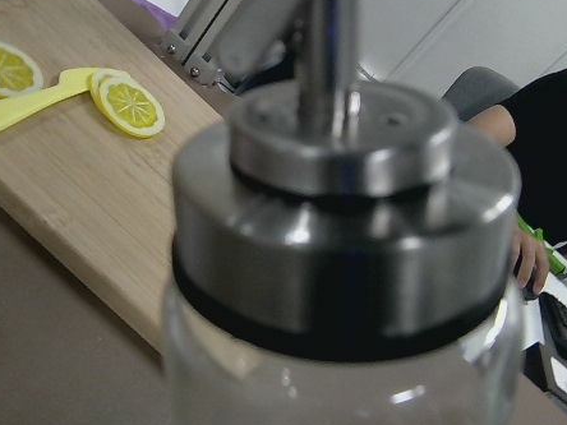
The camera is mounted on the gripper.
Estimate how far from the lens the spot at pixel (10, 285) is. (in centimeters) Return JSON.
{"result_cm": 33.1}

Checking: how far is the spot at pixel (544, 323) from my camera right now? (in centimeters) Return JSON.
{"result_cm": 97.7}

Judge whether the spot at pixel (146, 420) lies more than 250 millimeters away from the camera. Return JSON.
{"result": true}

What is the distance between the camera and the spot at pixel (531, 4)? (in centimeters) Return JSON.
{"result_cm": 215.7}

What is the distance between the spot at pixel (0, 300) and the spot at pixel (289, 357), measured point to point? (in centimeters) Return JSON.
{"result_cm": 18.4}

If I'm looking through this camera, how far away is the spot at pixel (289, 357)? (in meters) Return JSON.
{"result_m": 0.224}

